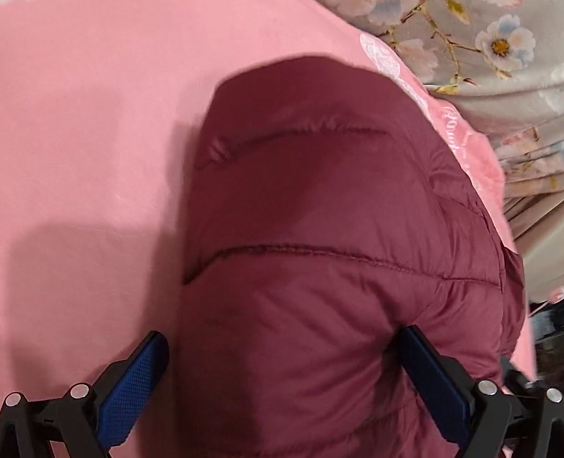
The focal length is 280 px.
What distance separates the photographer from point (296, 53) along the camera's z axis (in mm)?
279

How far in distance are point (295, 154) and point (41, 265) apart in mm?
119

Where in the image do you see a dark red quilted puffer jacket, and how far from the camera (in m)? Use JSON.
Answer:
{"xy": [327, 244], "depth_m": 0.089}

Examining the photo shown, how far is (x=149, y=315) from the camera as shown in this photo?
10.7 centimetres

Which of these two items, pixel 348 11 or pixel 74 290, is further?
pixel 348 11

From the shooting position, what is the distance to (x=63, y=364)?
0.253ft

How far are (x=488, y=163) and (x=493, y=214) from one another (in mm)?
180

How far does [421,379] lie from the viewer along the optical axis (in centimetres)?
8.4

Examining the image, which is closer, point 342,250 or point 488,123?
point 342,250

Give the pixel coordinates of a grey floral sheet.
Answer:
[509,44]

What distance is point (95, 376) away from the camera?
0.271 ft

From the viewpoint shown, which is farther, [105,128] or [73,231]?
[105,128]

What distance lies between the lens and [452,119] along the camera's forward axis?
1.812 feet

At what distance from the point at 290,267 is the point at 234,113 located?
0.281ft

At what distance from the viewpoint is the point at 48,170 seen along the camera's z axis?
104 millimetres

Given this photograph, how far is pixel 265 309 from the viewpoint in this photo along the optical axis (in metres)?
0.081

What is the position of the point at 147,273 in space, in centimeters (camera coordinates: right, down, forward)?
(-6.0, 1.9, 11.5)

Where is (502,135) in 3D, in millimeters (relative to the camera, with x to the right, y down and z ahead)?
(629, -282, 585)

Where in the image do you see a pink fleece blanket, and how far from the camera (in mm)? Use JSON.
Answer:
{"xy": [53, 158], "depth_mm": 108}

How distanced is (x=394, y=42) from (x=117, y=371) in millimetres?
678
